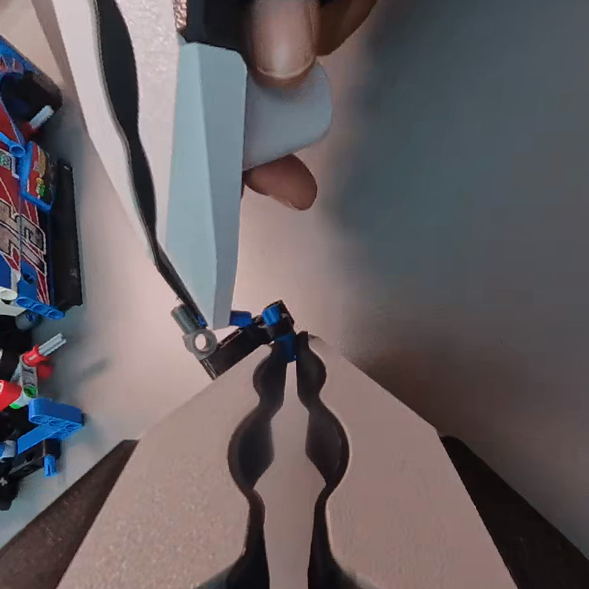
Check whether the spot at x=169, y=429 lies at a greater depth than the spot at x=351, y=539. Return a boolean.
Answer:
True
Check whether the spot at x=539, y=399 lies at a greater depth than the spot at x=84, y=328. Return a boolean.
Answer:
False
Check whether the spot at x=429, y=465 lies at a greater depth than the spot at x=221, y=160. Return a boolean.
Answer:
False
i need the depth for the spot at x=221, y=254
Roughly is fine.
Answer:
About 13 cm
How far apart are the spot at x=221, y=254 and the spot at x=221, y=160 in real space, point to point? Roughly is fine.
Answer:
About 2 cm
